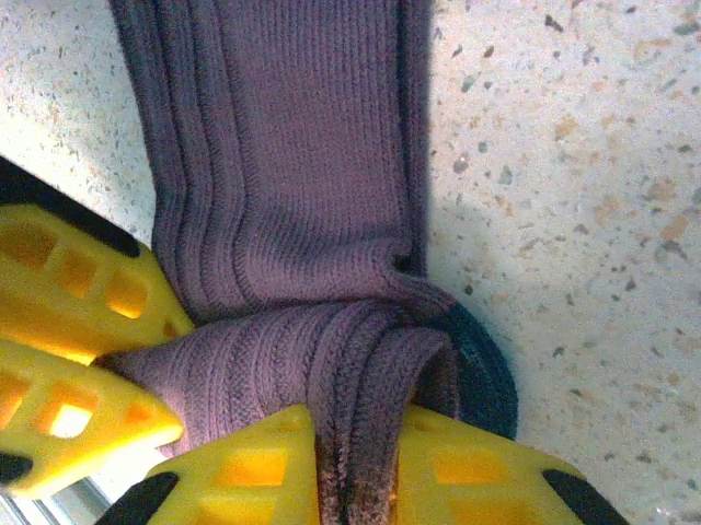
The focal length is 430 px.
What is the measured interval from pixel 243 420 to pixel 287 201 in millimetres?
52

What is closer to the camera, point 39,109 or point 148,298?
point 148,298

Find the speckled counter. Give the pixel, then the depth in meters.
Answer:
[569,164], 0.082 meters

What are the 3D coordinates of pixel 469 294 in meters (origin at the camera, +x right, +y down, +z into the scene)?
(0.026, 0.006, 0.096)

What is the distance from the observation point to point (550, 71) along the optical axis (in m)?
0.081

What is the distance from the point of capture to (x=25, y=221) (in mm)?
94

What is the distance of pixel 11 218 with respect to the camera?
9.2 centimetres

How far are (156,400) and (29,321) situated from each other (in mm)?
34

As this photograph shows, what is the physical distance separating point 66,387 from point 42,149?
0.464 ft

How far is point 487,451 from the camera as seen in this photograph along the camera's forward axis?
0.069 meters

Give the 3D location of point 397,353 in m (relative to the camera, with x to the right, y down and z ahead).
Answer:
(0.008, 0.016, 0.080)

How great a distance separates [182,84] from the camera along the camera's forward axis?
0.391ft

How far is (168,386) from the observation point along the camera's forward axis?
0.101 m

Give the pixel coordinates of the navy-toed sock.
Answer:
[296,131]

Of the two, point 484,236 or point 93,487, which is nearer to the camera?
point 484,236

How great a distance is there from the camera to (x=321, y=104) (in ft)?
0.325

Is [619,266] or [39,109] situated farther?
[39,109]

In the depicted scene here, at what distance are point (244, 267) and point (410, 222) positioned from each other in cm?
4.2

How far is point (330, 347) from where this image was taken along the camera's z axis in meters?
0.082
